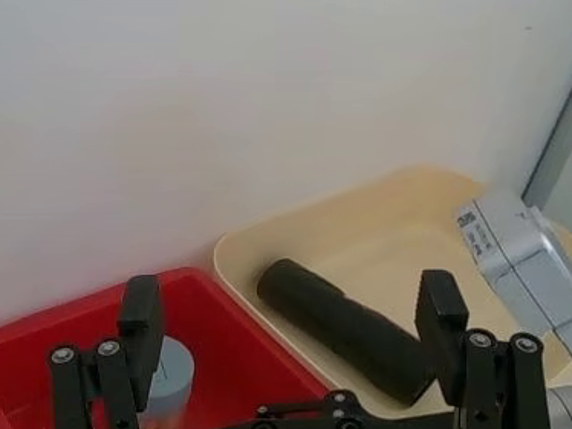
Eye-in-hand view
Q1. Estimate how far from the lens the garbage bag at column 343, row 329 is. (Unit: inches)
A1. 19.7 in

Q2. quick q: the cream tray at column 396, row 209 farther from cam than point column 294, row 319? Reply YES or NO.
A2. YES

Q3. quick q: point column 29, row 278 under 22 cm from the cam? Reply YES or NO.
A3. NO

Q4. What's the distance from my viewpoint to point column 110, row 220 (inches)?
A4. 16.1 in

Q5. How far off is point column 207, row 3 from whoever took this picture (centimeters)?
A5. 37.3 cm

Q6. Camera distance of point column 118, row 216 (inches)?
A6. 16.2 in

